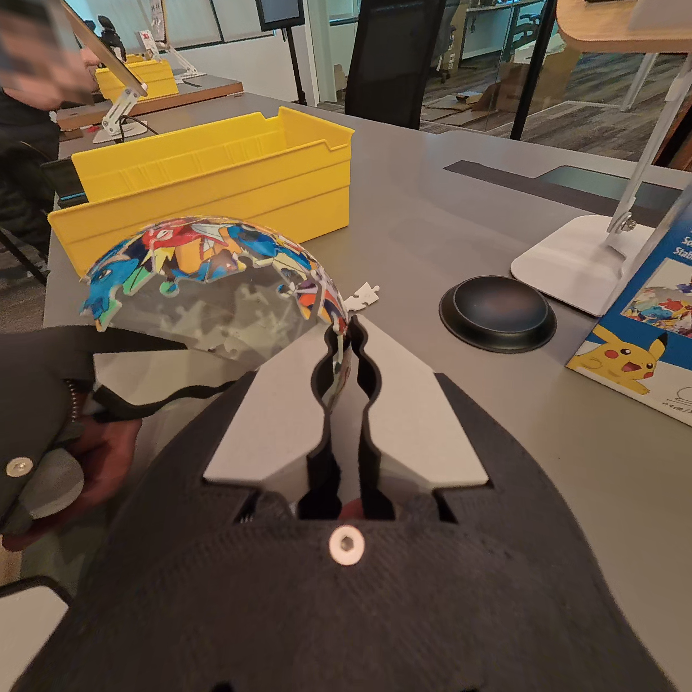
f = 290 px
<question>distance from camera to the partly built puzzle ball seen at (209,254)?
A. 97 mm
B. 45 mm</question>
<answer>A. 97 mm</answer>
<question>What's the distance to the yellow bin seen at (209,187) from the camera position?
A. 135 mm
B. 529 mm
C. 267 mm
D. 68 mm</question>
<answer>C. 267 mm</answer>
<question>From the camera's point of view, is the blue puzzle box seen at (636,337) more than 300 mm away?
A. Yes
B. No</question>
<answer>B. No</answer>
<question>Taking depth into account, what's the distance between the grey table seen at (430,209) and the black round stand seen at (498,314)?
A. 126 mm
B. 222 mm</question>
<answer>B. 222 mm</answer>
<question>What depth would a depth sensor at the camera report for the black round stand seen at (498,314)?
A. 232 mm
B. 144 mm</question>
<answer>A. 232 mm</answer>
